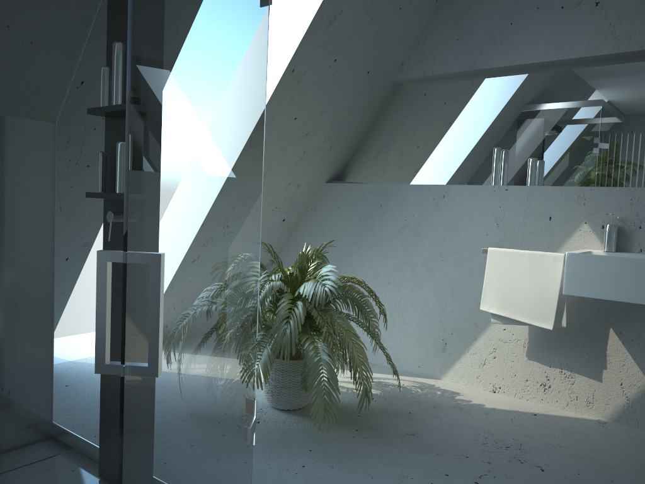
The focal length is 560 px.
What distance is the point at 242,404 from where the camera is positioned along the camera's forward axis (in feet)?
4.81

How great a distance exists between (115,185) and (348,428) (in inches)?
61.3

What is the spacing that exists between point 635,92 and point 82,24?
8.81 feet

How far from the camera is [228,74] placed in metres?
1.13

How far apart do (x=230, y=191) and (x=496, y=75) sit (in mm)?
2669

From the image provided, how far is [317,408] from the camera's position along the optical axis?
2340mm

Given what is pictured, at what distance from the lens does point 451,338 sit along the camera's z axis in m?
3.47

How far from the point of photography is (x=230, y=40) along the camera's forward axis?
1138mm

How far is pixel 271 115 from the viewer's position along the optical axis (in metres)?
3.20

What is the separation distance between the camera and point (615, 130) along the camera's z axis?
2994 mm

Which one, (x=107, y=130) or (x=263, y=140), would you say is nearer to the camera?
(x=263, y=140)

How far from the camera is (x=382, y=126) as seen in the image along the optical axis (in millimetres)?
3878

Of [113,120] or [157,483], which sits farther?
[113,120]

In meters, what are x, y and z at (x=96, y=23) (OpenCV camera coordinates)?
(-0.88, -0.85, 2.17)

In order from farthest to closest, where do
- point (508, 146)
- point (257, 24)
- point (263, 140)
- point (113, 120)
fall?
point (508, 146), point (113, 120), point (263, 140), point (257, 24)

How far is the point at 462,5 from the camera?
338 cm

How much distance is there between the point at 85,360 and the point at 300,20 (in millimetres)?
1971

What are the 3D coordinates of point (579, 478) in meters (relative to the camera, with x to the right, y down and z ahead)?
(1.05, 0.96, 2.28)

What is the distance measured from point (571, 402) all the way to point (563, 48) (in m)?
1.92

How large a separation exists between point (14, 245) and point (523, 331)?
8.62 ft

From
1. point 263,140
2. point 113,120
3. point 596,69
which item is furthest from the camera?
point 596,69

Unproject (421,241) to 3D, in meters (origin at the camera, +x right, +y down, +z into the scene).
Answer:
(0.64, -0.01, 3.58)

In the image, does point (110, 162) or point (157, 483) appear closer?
point (157, 483)
